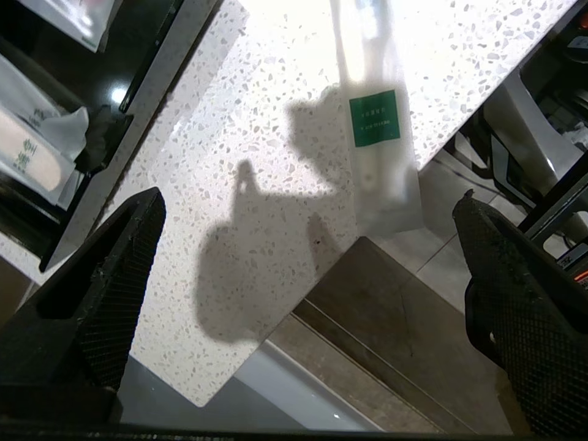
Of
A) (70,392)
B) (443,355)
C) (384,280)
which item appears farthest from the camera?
(384,280)

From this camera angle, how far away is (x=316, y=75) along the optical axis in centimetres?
24.2

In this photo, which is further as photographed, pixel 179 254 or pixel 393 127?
pixel 179 254

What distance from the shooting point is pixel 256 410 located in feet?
2.041

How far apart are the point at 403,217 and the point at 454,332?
37.18 inches

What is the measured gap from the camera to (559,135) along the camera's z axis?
0.770 m

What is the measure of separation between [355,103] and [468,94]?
0.212 ft

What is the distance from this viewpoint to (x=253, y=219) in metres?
0.276

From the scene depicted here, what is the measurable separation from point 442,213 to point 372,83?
93.1cm

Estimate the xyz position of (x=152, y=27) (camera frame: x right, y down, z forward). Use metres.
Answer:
(-0.087, -0.118, 0.241)

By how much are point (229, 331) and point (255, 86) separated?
182mm

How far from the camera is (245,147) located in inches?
10.31

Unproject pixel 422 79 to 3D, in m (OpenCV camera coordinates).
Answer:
(0.074, -0.081, 0.233)

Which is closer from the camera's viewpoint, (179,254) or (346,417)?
(179,254)

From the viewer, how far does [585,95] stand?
2.544ft

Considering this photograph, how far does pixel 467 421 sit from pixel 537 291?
2.486 feet

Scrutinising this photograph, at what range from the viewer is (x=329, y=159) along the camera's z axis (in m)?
0.255

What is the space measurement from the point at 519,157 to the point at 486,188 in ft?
0.767

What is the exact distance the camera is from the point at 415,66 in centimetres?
23.2

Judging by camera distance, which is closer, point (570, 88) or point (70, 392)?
point (70, 392)

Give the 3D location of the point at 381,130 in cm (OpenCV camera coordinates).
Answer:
(5.2, -5.3, 23.8)

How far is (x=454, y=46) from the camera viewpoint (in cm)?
22.5

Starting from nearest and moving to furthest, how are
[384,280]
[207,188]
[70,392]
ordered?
[70,392]
[207,188]
[384,280]
